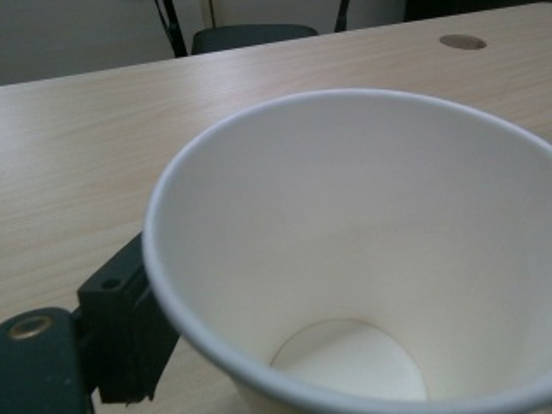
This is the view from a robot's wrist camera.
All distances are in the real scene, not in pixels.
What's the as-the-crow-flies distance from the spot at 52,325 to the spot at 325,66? 0.324 m
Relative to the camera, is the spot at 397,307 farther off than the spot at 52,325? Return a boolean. true
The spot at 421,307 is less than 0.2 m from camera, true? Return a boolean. true
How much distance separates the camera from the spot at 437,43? 0.380 m
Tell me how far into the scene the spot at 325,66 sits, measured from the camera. 0.341 m
